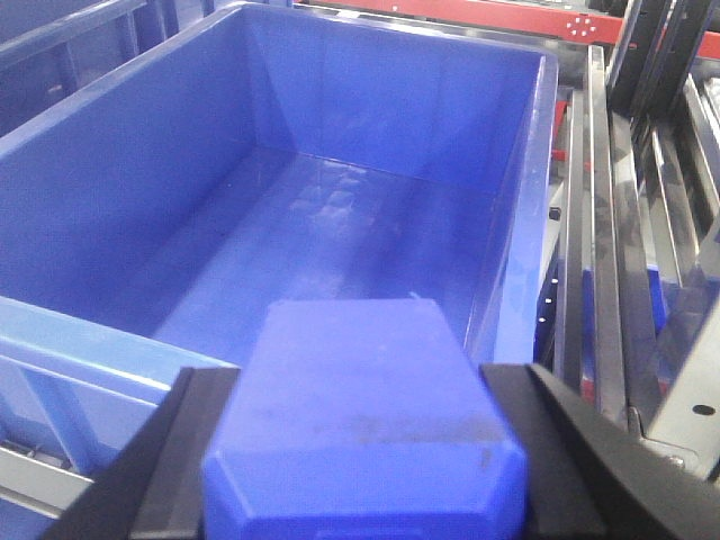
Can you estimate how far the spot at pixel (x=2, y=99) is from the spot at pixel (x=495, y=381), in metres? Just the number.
0.536

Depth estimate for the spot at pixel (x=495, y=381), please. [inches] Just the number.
4.2

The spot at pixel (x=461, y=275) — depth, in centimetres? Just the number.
54.0

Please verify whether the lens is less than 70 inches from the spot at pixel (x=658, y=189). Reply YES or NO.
YES

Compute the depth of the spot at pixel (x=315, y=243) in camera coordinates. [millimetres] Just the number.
567

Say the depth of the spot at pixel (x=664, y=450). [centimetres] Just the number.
36.4

